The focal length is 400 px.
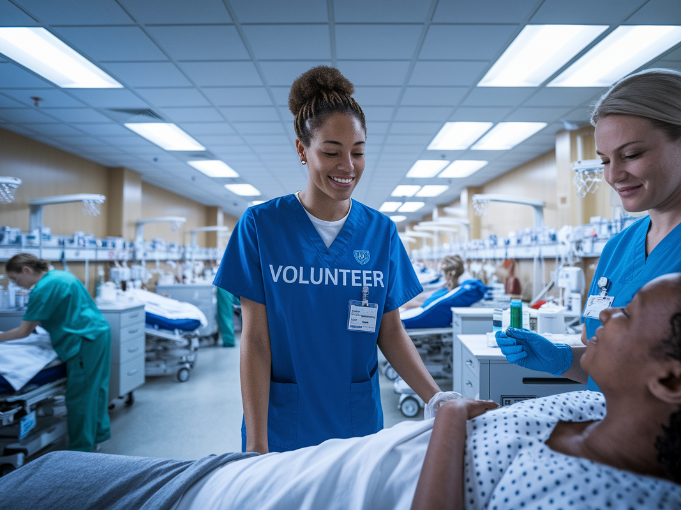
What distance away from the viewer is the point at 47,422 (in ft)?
10.1

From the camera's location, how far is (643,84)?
97cm

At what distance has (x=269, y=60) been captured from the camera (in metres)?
3.21

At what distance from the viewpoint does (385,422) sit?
3323 millimetres

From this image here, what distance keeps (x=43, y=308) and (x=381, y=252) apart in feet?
8.77

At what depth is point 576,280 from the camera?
3.20 metres

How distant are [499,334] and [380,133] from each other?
13.2ft

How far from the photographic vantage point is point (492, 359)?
2039mm

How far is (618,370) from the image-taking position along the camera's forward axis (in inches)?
28.2

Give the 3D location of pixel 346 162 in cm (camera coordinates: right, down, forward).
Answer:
(2, -25, 106)

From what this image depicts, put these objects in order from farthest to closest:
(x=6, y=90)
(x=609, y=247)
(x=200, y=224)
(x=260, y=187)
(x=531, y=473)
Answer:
(x=200, y=224), (x=260, y=187), (x=6, y=90), (x=609, y=247), (x=531, y=473)

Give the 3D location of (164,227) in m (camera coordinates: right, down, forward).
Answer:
(-3.77, -0.59, 8.78)

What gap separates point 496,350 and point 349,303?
1.35 meters

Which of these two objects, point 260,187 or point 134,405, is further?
point 260,187

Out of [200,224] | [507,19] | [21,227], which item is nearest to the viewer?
[507,19]

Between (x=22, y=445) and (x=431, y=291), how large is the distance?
525 centimetres

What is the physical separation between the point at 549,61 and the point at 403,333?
316 cm

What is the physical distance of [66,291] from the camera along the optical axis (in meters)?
2.88

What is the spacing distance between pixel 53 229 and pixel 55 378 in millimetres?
3668

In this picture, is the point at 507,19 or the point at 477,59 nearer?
the point at 507,19

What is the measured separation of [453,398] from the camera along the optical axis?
41.5 inches

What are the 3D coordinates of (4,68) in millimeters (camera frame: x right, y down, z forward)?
(-2724, -1519, 3371)

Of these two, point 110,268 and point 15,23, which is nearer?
point 15,23
